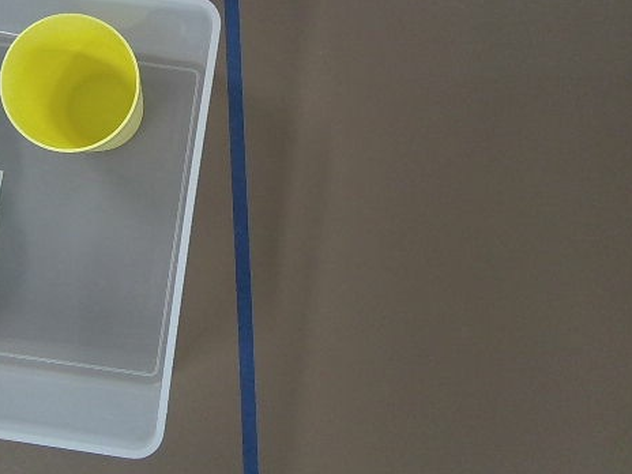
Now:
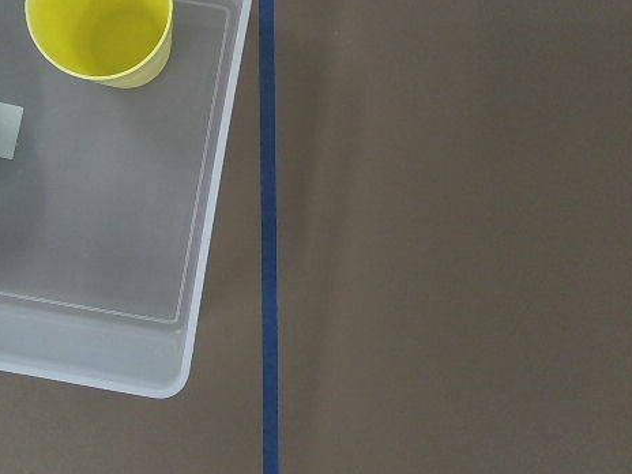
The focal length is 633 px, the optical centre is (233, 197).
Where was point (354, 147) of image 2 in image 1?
[323, 200]
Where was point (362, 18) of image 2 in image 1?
[326, 76]
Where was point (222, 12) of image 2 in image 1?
[192, 75]
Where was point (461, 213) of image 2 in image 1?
[427, 260]
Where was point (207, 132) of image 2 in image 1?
[181, 190]
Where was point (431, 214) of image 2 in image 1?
[398, 262]
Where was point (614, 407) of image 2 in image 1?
[584, 444]
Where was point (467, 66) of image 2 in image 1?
[428, 118]
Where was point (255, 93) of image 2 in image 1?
[226, 150]
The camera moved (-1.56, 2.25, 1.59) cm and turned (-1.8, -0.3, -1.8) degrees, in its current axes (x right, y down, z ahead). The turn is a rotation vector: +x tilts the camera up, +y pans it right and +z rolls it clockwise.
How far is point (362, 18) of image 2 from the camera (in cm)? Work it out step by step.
Same point in image 1: (326, 76)
Lens distortion: small
With the camera's turn undone = (326, 76) rotated by (1.8, 0.3, 1.8) degrees = (334, 58)
Shift in y = 58 − 18 = 40 px
Pixels from centre = 58 − 197 = -139 px
Depth = (focal length × move down − pixels from centre × move ahead) ÷ shift = (633 × 2.25 − (-139) × 1.59) ÷ 40 = (1424.25 − (-221.01)) ÷ 40 = 1645.26 ÷ 40 = 41.1 cm
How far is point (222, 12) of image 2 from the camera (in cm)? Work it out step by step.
Same point in image 1: (192, 75)
Lens distortion: small
With the camera's turn undone = (192, 75) rotated by (1.8, 0.3, 1.8) degrees = (199, 53)
Shift in y = 53 − 12 = 41 px
Pixels from centre = 53 − 197 = -144 px
Depth = (focal length × move down − pixels from centre × move ahead) ÷ shift = (633 × 2.25 − (-144) × 1.59) ÷ 41 = (1424.25 − (-228.96)) ÷ 41 = 1653.21 ÷ 41 = 40.3 cm
